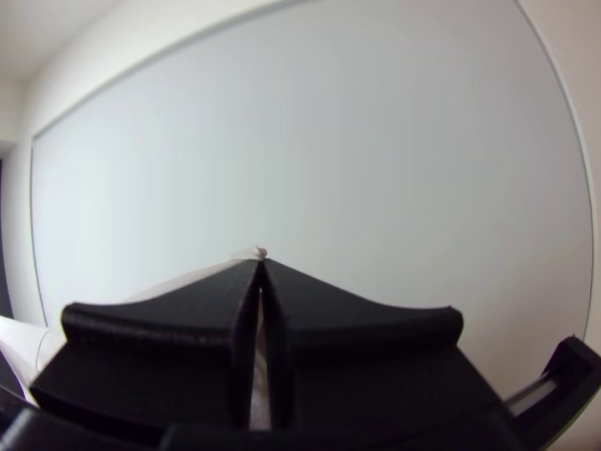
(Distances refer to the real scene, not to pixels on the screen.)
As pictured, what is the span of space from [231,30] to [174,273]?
617mm

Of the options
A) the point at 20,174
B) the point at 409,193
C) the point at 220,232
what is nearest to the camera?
the point at 409,193

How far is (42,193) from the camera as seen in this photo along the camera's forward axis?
2.596ft

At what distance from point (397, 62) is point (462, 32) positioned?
0.620 feet

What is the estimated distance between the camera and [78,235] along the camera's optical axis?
2.372ft

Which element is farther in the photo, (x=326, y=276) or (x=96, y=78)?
(x=96, y=78)

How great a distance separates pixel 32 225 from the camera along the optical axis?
0.816 m

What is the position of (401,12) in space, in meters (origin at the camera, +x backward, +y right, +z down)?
(-0.475, 0.245, -0.452)

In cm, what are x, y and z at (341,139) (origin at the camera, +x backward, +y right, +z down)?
(-53.1, 8.2, -16.2)

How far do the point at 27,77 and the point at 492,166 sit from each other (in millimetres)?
1970

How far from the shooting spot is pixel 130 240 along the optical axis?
66.0 centimetres

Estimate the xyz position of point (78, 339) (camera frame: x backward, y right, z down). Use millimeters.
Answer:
(-35, -36, 21)

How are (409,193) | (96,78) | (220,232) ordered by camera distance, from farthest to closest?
(96,78) > (220,232) > (409,193)

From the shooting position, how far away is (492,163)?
46.5 cm

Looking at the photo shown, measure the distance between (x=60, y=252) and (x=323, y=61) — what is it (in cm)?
103.7

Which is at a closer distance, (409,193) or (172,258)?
(409,193)

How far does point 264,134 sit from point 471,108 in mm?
436

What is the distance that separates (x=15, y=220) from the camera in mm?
879

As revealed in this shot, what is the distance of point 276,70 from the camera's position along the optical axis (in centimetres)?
55.2

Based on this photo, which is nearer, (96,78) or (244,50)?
(244,50)

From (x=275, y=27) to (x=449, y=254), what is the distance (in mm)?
613

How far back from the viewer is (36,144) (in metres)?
0.815

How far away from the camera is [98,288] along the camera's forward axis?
70.1 centimetres
